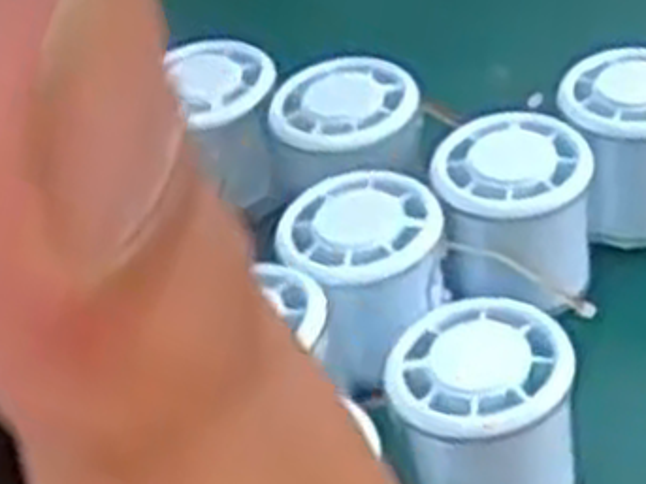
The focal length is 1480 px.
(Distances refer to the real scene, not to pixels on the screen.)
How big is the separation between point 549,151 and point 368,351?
95 millimetres

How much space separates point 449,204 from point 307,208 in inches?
1.93

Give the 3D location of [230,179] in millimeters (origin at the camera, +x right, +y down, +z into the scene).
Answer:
(-36, -25, 592)

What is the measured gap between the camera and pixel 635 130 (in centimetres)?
52.1

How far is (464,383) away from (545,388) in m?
0.02

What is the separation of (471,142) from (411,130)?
51 millimetres

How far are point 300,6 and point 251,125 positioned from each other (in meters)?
0.24

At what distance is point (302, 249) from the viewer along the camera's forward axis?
50.2 centimetres

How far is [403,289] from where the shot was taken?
49.7 cm

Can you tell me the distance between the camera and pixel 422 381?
0.45 meters

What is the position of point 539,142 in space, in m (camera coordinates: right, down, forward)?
(0.077, -0.036, 0.522)

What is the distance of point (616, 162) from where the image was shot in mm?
526

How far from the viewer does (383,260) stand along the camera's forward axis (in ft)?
1.61

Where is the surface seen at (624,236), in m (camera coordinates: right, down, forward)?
(0.113, -0.002, 0.548)

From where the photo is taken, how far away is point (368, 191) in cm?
51.8

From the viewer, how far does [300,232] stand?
1.673ft

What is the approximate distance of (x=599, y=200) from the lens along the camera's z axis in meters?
0.54
